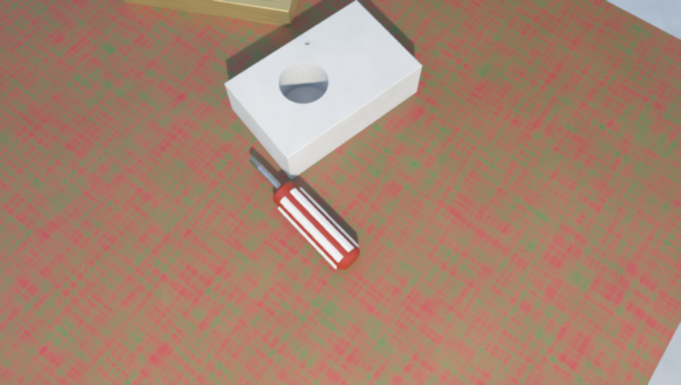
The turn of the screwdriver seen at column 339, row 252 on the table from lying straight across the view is 47 deg.
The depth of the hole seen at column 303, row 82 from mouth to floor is 1.4 inches.
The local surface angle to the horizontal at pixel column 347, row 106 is 0 deg.
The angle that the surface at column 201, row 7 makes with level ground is 90 deg.
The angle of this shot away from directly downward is 23 deg.
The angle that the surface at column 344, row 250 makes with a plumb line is 82 deg.
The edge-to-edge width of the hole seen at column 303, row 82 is 1.5 inches.
